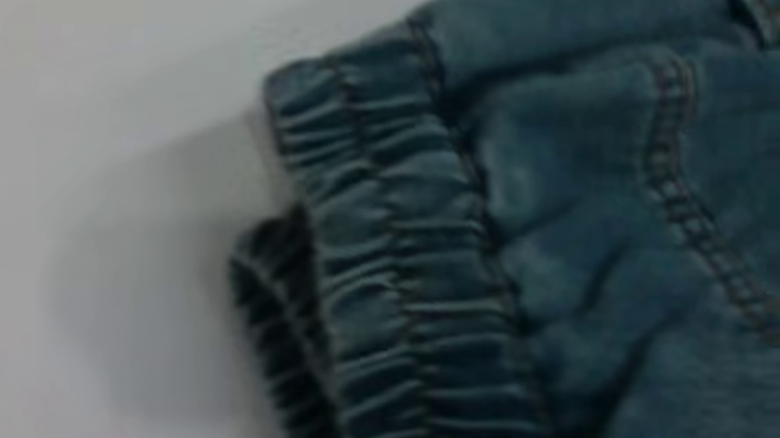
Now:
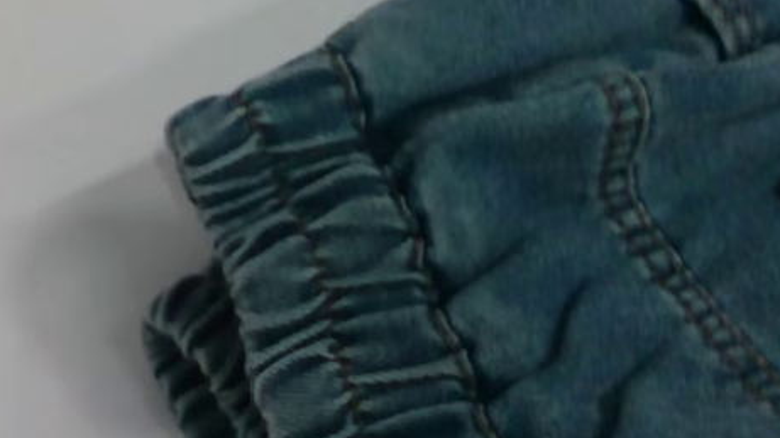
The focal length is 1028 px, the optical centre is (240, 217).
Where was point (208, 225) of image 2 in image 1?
[293, 169]
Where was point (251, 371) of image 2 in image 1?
[321, 293]
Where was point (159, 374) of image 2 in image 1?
[240, 304]
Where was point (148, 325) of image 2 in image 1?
[233, 260]
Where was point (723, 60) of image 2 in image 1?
[762, 49]
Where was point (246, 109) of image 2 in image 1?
[333, 70]
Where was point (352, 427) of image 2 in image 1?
[405, 344]
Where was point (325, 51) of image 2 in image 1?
[406, 24]
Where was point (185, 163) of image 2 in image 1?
[277, 114]
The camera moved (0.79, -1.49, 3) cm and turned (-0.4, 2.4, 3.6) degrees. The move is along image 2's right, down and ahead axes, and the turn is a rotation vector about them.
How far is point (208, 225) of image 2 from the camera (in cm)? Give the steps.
In image 1: (293, 169)
Lens distortion: small
Corrected for the turn = (293, 169) rotated by (0.4, -2.4, -3.6) degrees = (247, 160)
Disparity in y = 160 − 225 = -65 px
Pixels from centre = 160 − 217 = -57 px
Depth = (focal length × move down − pixels from centre × move ahead) / disparity = (1028 × (-1.49) − (-57) × 3) / (-65) = (-1531.72 − (-171)) / (-65) = -1360.72 / (-65) = 20.9 cm
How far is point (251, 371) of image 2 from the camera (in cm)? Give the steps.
In image 1: (321, 293)
Lens distortion: small
Corrected for the turn = (321, 293) rotated by (0.4, -2.4, -3.6) degrees = (282, 282)
Disparity in y = 282 − 371 = -89 px
Pixels from centre = 282 − 217 = 65 px
Depth = (focal length × move down − pixels from centre × move ahead) / disparity = (1028 × (-1.49) − 65 × 3) / (-89) = (-1531.72 − 195) / (-89) = -1726.72 / (-89) = 19.4 cm
